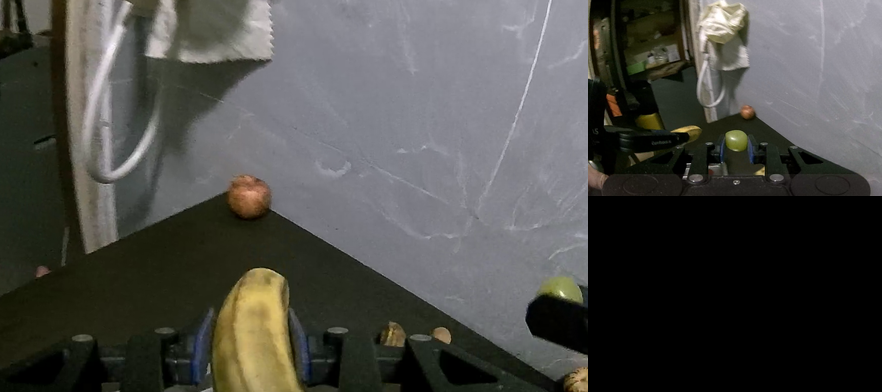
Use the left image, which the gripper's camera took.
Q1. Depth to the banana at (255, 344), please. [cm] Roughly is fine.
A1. I'd say 12 centimeters.

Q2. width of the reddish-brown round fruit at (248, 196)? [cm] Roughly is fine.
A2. Roughly 7 centimeters.

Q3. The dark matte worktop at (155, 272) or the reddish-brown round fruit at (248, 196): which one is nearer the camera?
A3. Going with the dark matte worktop.

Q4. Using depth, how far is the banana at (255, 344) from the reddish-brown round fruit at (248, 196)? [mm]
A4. I get 440 millimeters.

